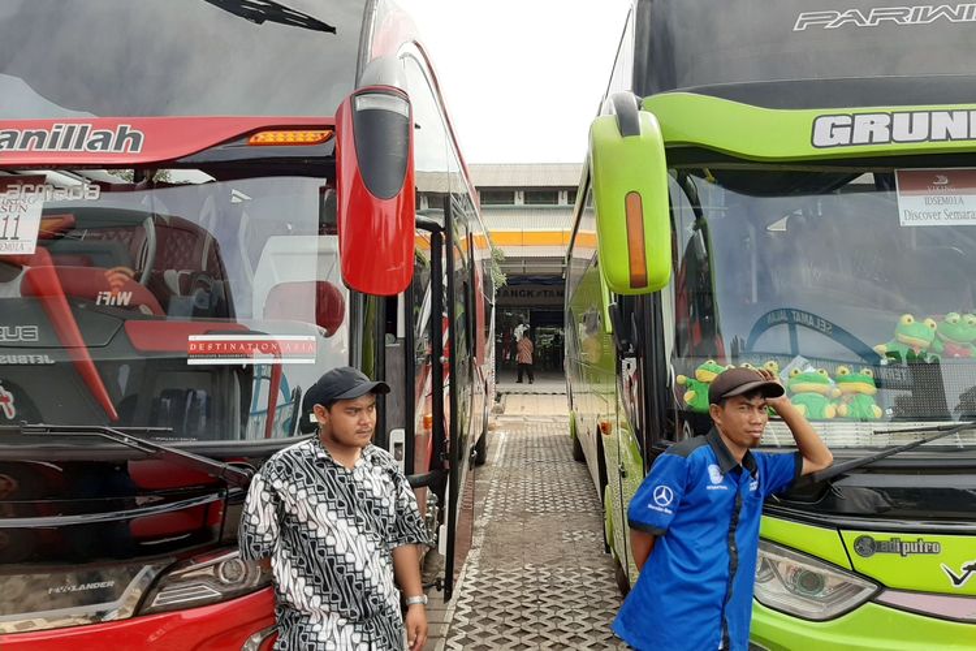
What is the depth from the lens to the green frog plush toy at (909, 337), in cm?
252.3
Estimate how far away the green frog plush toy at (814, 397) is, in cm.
250.4
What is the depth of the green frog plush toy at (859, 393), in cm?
248.4
